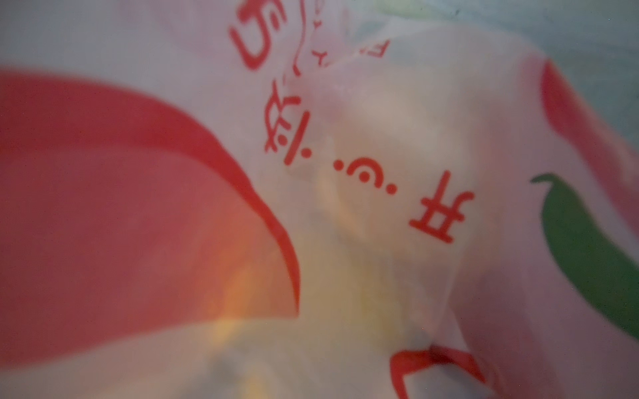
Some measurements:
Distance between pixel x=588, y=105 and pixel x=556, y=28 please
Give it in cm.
4
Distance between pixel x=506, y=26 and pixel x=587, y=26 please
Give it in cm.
4
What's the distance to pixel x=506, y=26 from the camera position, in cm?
12
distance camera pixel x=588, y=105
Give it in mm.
115
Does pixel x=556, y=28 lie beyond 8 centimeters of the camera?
yes
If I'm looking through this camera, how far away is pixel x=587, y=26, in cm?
11
